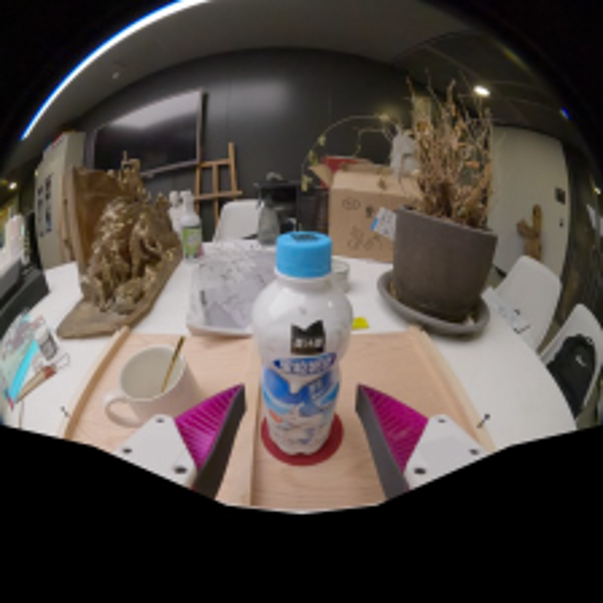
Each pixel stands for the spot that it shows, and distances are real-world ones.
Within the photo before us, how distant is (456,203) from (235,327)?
0.456 m

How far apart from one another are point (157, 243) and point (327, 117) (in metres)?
2.093

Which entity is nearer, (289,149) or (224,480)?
(224,480)

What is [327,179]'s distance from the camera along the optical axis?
68.3cm

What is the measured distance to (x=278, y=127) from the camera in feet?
5.753

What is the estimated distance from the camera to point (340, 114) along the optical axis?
1728 millimetres

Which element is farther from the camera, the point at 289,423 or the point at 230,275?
the point at 230,275

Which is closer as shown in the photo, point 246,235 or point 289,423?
point 289,423

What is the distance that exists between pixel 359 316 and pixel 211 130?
2.276 metres

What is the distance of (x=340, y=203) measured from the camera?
656 mm

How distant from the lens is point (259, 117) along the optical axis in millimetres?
1673

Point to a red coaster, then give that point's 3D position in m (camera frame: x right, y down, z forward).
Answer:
[302, 458], at (0.000, 0.159, 0.196)

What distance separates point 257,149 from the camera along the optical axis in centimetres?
183.9

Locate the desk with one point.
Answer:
(528, 372)

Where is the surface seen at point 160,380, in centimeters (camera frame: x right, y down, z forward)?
(-18.0, 10.2, 24.4)

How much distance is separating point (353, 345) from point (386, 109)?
8.488 ft

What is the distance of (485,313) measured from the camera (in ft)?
1.256

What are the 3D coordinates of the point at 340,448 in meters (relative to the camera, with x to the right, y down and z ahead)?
(0.040, 0.157, 0.211)

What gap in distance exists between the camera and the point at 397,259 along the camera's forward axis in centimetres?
42.5
